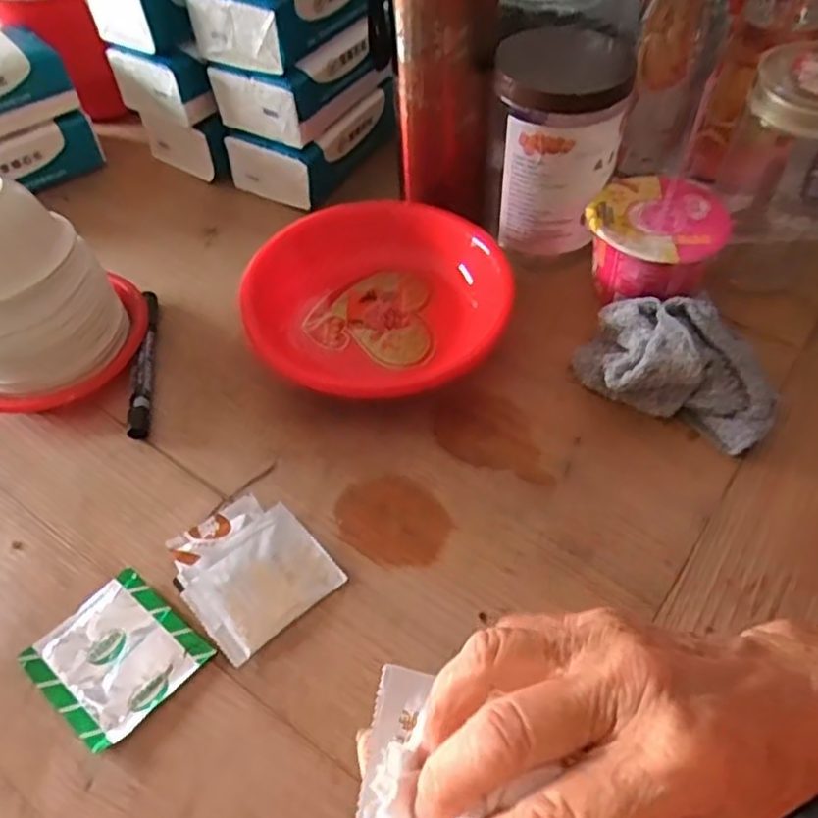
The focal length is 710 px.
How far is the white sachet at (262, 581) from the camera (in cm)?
41.4
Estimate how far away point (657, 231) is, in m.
0.503
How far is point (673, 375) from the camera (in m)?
0.458
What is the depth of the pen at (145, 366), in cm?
52.2
